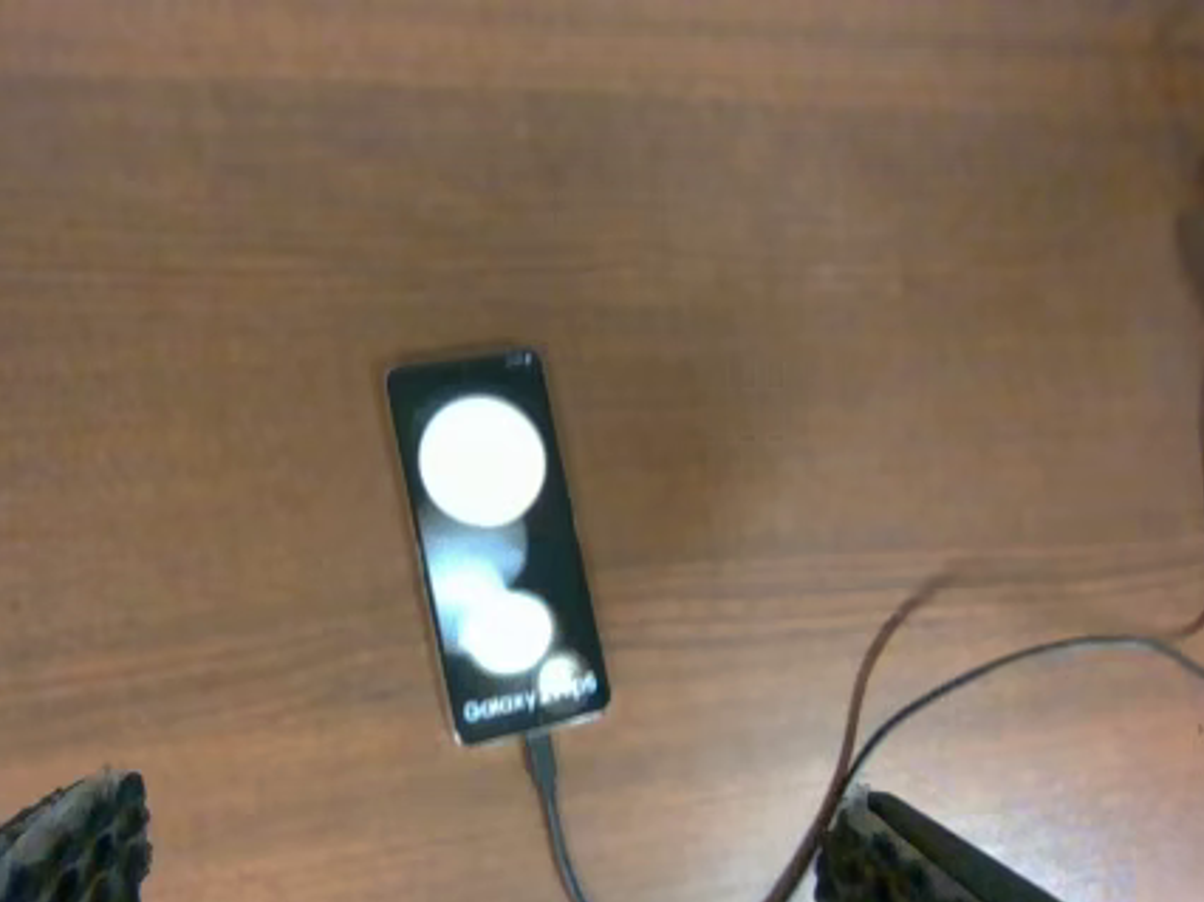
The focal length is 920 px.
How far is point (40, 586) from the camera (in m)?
0.36
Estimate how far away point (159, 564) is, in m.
0.37
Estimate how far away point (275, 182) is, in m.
0.40
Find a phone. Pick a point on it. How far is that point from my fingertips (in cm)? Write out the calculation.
Where the fingertips would meet: pixel (495, 835), depth ≈ 9.5 cm
Phone: pixel (518, 646), depth ≈ 39.6 cm
Forward = object depth − fingertip depth = 39.6 − 9.5 = 30.1 cm
Right of the fingertips ≈ 0.7 cm
Down from the fingertips ≈ 2.5 cm
Distance = √(forward² + right² + down²) = √(30.1² + 0.7² + 2.5²) = 30.2 cm
